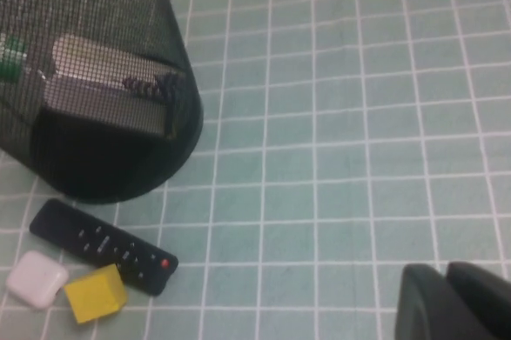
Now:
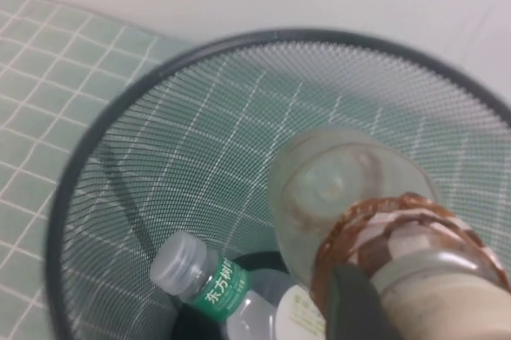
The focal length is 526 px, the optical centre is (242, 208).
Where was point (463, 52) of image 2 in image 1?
out of view
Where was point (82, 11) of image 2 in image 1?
out of view
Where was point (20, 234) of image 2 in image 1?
out of view
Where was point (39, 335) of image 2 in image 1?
out of view
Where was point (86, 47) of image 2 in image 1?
out of view
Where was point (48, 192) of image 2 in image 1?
out of view
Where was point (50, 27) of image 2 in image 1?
out of view
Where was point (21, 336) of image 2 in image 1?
out of view
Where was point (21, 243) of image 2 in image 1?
out of view
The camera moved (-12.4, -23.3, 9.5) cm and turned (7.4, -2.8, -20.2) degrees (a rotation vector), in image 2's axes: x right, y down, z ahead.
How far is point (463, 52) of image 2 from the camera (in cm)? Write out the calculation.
In image 1: out of view, so can't triangulate
Depth ~ 49.4 cm
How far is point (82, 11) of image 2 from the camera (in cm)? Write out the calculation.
In image 1: out of view, so can't triangulate
Depth ~ 77.4 cm
